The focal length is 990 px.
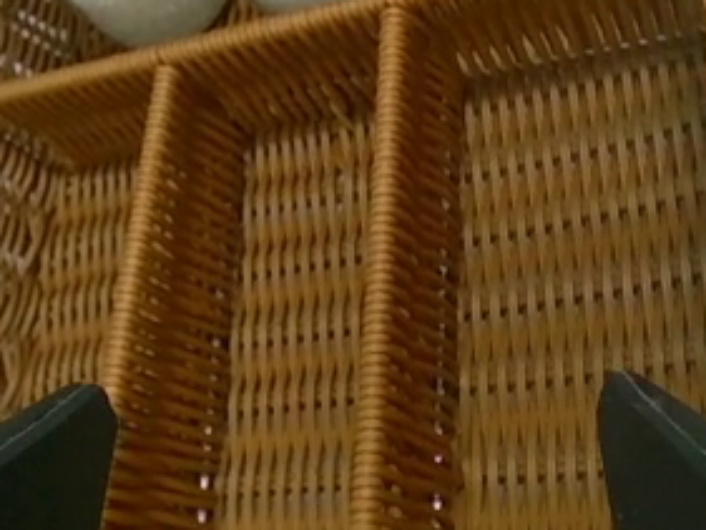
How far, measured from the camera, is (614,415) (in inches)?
5.42

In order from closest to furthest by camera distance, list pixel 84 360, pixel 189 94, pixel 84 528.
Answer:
1. pixel 84 528
2. pixel 189 94
3. pixel 84 360

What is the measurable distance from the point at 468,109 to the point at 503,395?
0.10 metres

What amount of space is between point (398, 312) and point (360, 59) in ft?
0.32

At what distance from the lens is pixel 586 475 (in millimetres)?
265

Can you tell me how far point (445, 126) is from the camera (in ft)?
1.01

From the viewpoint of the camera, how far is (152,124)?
320mm

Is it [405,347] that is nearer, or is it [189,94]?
[405,347]

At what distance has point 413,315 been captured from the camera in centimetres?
26.7

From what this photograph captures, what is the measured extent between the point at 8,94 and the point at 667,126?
0.23 metres

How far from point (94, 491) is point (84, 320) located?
9.36 inches

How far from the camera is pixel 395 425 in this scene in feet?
0.82

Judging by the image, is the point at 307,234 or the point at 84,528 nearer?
the point at 84,528

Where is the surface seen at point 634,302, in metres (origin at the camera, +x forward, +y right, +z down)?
(0.274, 0.079, 0.011)

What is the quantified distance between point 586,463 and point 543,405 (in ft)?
0.07

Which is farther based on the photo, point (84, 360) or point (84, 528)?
point (84, 360)

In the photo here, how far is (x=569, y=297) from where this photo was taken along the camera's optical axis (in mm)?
284

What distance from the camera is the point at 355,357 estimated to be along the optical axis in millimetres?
310

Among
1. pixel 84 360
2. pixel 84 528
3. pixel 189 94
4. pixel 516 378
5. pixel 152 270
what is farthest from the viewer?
pixel 84 360

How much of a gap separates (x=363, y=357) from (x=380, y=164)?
0.182 feet

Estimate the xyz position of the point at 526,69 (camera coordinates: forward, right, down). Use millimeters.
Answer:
(317, 56, -63)

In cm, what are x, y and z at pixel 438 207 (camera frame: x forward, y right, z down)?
(29.4, 2.6, -1.7)

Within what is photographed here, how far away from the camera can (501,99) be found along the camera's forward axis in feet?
1.05
